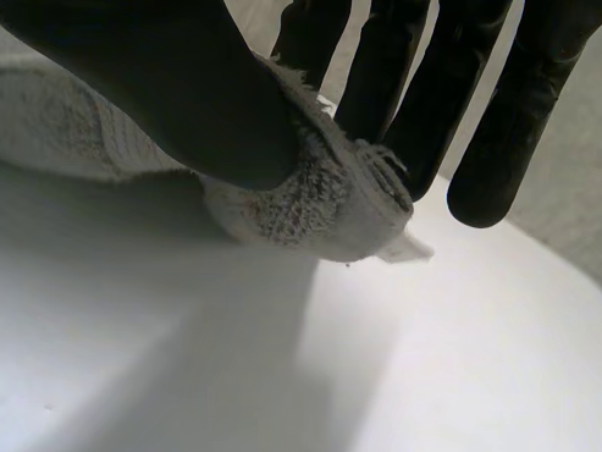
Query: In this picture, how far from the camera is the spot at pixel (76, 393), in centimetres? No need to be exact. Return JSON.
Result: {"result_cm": 18}
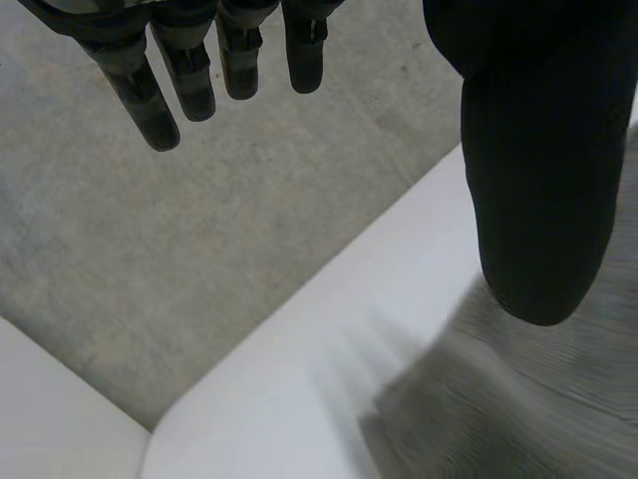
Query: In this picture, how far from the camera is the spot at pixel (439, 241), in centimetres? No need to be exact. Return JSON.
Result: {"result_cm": 43}
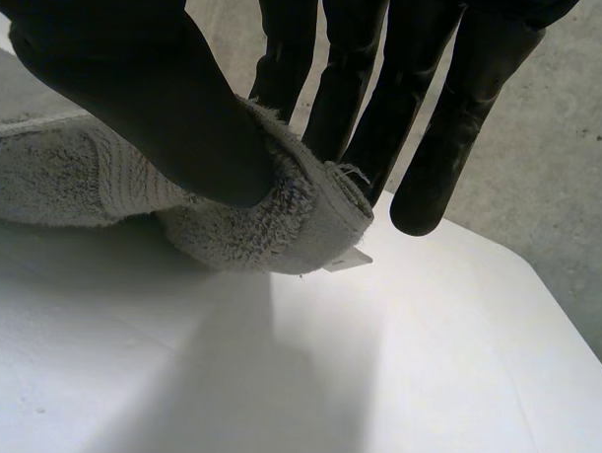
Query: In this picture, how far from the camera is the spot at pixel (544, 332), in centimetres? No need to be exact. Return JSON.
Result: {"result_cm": 39}
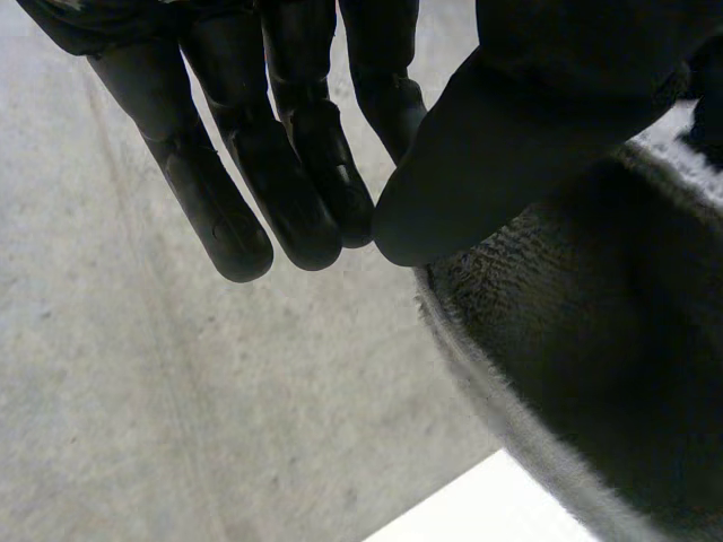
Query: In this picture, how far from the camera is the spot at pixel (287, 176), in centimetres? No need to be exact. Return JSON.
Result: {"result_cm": 12}
